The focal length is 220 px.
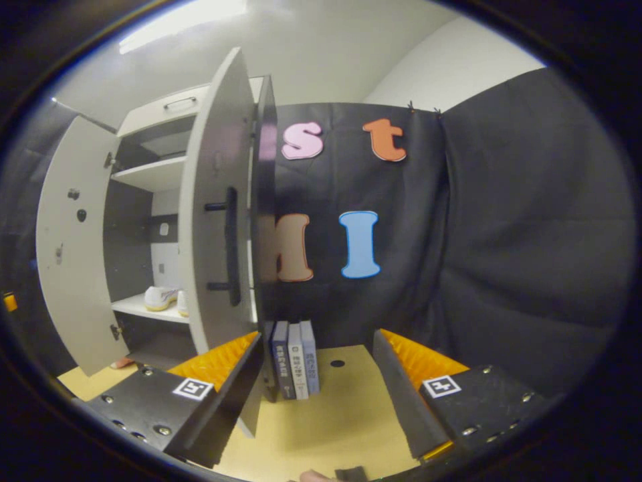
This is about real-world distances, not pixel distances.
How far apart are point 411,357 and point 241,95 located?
48.1 cm

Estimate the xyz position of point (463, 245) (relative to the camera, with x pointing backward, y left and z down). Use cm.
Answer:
(-79.5, -63.1, 1.8)

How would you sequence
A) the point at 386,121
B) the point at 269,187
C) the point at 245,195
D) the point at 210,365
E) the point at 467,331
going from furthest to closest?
1. the point at 386,121
2. the point at 467,331
3. the point at 269,187
4. the point at 245,195
5. the point at 210,365

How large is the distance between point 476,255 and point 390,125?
795mm

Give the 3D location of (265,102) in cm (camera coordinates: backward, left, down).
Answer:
(-42.9, 14.2, -40.7)

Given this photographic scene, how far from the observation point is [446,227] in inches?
34.91

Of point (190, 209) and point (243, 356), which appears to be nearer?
point (243, 356)

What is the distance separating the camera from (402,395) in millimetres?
73

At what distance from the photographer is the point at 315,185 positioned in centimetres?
89.6

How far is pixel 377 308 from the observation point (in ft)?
2.99

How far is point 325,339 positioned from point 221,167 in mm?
936

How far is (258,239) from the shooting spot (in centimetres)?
44.0

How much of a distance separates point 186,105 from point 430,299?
1323 mm

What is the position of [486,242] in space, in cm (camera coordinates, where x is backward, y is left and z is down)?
(-68.3, -67.5, 0.3)

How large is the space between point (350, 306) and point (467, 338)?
1.952 feet

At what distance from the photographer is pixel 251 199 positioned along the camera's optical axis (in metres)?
0.42

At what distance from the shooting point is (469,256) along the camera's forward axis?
76.5 cm

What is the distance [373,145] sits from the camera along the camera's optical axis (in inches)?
34.82

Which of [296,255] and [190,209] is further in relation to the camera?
[296,255]

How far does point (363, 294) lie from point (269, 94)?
0.94 m

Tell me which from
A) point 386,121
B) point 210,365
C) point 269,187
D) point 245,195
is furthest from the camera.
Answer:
point 386,121

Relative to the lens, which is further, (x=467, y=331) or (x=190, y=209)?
(x=467, y=331)

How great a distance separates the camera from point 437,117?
861 mm
